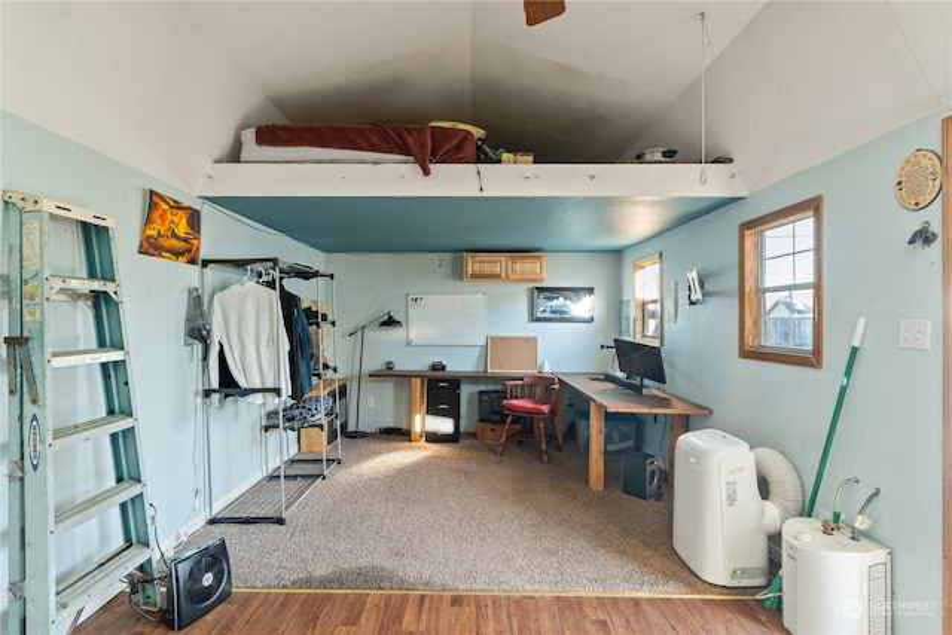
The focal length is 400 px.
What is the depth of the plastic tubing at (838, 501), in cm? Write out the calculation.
Edges: (855, 476), (832, 523)
True size ≈ 23.1 cm
Size in the image = √((855 − 832)² + (523 − 476)²) = 52 px
Depth = focal length × true size / size in the image = 400 × 23.1 / 52 = 177.7 cm
